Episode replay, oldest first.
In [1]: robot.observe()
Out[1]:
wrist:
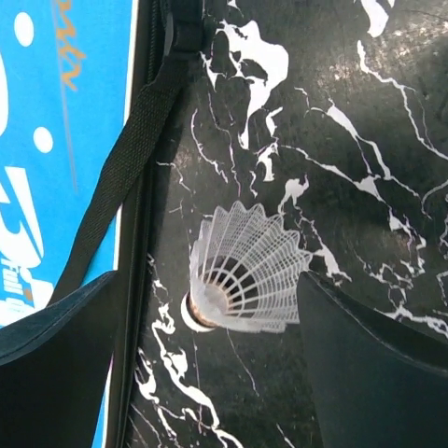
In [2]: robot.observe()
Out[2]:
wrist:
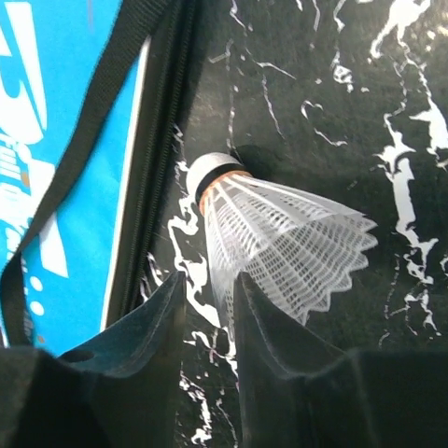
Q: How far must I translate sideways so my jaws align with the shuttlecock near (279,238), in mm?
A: 25 millimeters right
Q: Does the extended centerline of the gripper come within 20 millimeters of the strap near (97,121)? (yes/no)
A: no
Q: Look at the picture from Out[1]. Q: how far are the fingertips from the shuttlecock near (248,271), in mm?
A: 74 millimeters
